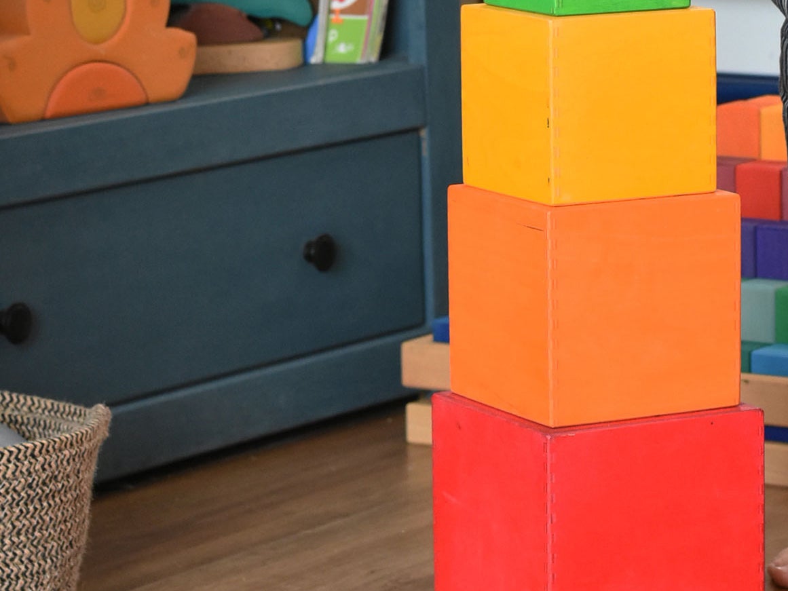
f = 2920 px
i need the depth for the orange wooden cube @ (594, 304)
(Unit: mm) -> 1869 millimetres
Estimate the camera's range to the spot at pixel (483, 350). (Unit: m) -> 1.93 metres
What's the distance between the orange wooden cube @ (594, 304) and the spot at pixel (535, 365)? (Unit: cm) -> 6 centimetres
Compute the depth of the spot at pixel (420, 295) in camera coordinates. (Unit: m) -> 2.46 metres
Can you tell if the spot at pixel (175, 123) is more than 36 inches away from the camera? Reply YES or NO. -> YES
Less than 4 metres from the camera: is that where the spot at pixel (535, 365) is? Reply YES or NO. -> YES
